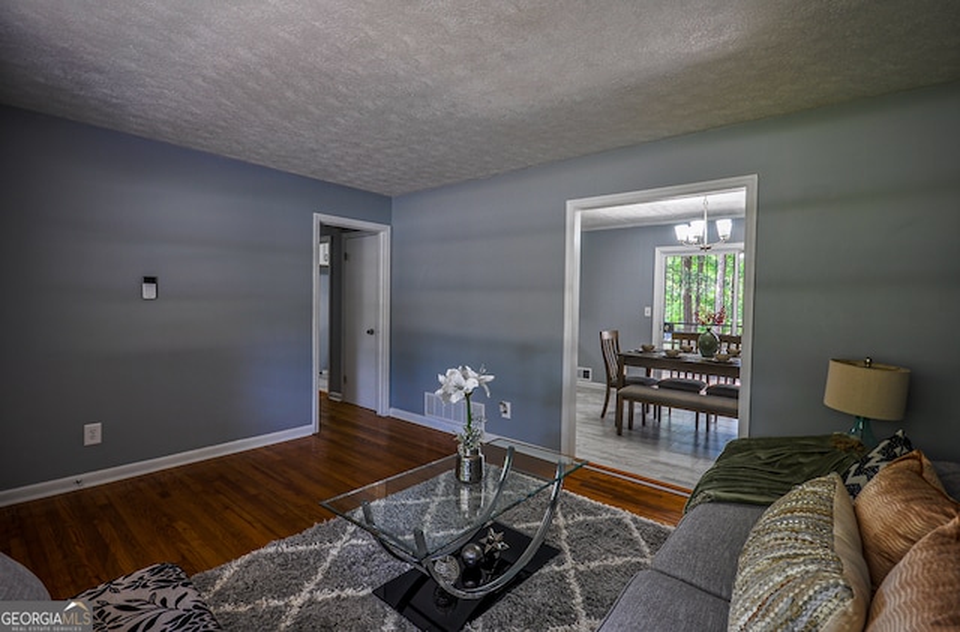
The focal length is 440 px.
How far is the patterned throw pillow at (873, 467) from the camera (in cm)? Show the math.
Endpoints: (845, 487), (908, 436)
Real size ≈ 28.8 cm
Size in pixels = √((908 - 845)² + (487 - 436)²) = 81 px
Depth = focal length × real size / size in pixels = 440 × 28.8 / 81 = 156.4 cm
